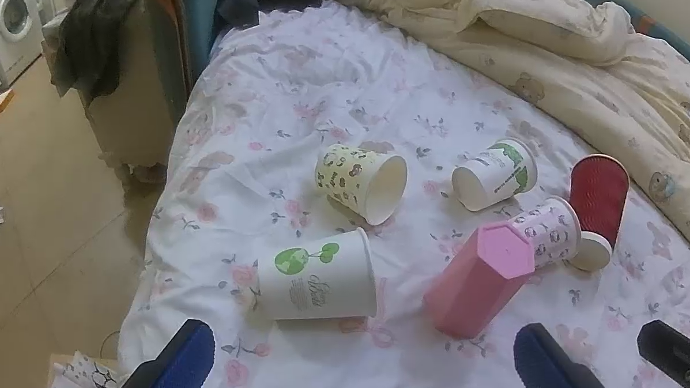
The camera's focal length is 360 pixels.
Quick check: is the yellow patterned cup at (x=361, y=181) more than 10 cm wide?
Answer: no
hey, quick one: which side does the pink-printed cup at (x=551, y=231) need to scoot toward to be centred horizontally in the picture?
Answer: left
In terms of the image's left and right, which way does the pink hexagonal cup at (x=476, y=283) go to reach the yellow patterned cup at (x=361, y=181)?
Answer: left
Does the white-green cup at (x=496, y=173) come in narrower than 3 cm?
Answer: no
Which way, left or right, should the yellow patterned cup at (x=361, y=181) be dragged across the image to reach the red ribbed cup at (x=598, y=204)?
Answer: right
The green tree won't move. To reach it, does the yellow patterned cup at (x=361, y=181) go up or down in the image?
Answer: down
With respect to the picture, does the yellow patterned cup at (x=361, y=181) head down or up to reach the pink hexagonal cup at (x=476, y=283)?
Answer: down
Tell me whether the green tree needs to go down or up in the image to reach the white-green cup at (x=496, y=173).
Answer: up
